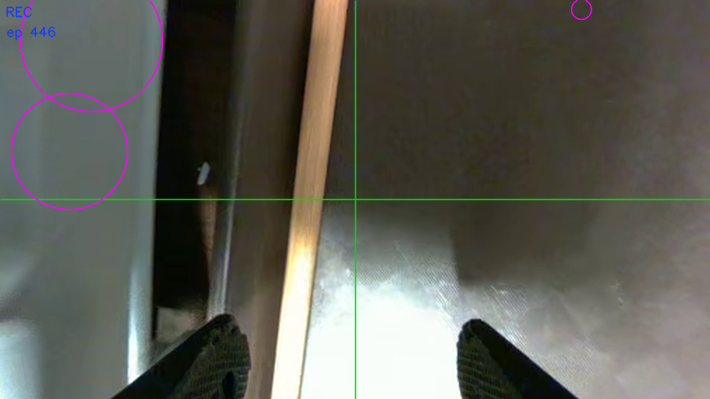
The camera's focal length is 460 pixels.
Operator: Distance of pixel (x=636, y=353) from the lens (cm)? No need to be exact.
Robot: 11
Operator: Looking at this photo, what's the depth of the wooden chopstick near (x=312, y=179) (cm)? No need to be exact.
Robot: 11
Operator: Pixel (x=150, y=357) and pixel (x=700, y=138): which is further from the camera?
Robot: pixel (x=150, y=357)
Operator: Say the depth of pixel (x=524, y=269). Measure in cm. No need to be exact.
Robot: 11
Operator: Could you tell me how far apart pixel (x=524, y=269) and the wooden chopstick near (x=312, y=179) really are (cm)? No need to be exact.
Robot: 6
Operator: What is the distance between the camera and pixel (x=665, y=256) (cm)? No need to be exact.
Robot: 11
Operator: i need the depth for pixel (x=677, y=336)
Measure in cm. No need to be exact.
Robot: 11
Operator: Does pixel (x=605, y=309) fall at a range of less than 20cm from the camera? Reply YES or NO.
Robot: YES
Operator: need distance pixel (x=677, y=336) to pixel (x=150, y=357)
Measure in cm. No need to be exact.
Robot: 13
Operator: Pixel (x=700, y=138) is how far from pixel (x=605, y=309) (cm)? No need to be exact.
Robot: 4
